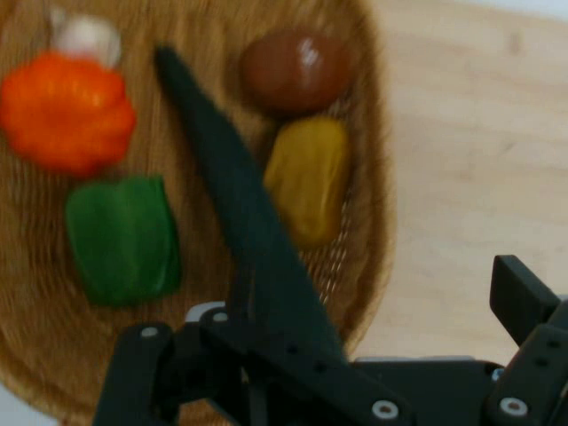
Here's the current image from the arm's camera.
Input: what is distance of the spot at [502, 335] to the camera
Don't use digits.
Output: Three hundred eighty-six millimetres
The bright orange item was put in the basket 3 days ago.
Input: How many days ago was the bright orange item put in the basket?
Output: The bright orange item was put in the basket 3 days ago.
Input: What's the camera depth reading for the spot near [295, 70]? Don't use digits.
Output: Three hundred fifty-nine millimetres
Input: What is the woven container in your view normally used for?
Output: A woven basket like this is normally used for holding or carrying things such as food.
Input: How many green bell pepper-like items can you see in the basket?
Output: There is one green bell pepper-like item in the basket.
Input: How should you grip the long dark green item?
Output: Gently, around its middle.
